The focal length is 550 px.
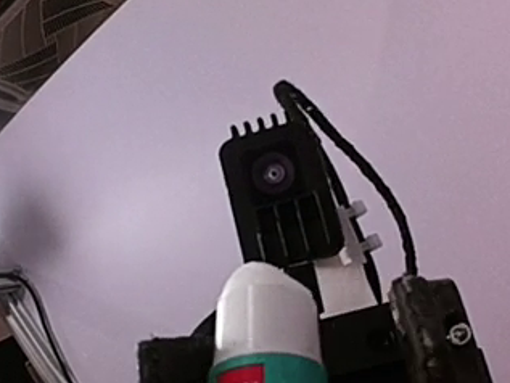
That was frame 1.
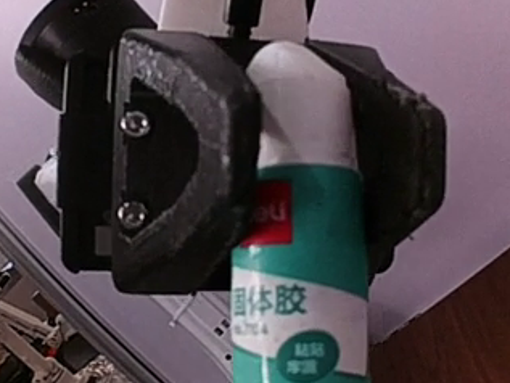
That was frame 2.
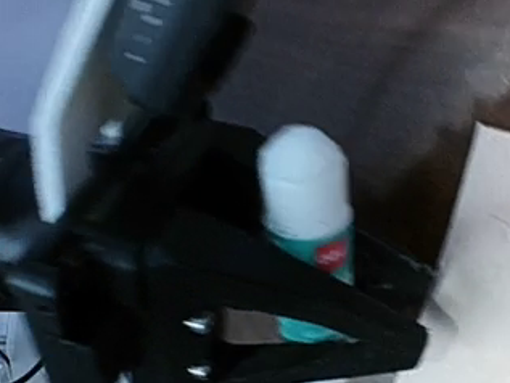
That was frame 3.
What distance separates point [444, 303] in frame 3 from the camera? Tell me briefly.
About 166 millimetres.
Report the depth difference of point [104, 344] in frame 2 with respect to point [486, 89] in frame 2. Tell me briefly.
Looks like 109 millimetres.
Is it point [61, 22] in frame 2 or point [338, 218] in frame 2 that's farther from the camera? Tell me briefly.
Farther: point [61, 22] in frame 2
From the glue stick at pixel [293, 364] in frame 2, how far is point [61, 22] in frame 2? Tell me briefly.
About 185 millimetres apart.
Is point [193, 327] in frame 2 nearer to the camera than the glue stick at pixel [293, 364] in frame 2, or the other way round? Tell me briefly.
I'd say the glue stick at pixel [293, 364] in frame 2.
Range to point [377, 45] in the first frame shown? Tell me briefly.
Estimated at 666 millimetres.
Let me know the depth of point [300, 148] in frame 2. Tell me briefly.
Close to 85 millimetres.
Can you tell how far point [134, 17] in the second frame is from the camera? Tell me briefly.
Looks like 224 millimetres.
